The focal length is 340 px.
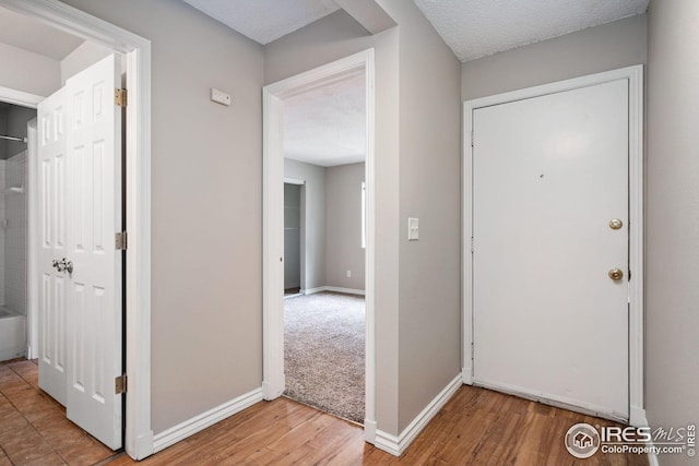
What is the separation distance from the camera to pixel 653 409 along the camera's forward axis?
1.79 m

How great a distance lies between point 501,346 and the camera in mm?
2545

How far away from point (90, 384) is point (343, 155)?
4770 millimetres

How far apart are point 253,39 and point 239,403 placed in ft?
8.21

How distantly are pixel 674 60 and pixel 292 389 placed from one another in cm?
285

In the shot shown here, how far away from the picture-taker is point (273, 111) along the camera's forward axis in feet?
8.02

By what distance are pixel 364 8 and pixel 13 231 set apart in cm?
413

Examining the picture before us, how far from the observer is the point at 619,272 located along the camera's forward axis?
6.97 feet

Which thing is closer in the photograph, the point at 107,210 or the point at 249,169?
the point at 107,210

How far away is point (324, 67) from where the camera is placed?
2.13 meters

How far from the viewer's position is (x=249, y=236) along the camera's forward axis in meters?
2.37

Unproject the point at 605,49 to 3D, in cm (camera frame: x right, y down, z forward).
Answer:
(164, -117, 217)

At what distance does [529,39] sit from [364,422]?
9.12 feet

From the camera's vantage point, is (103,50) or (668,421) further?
(103,50)

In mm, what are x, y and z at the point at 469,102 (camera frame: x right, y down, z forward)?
(942, -1032, 2666)

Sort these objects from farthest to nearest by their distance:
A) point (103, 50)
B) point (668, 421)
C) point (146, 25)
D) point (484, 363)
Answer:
1. point (484, 363)
2. point (103, 50)
3. point (146, 25)
4. point (668, 421)

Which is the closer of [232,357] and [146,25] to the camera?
[146,25]

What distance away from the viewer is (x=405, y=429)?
6.23 ft

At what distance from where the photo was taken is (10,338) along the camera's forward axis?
318 cm

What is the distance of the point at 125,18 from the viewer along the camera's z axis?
5.61 ft

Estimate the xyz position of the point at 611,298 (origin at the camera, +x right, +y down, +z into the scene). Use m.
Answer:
(1.67, 0.42, 2.16)

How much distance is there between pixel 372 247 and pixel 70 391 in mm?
2065

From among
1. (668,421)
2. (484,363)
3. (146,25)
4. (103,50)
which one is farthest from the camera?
(484,363)
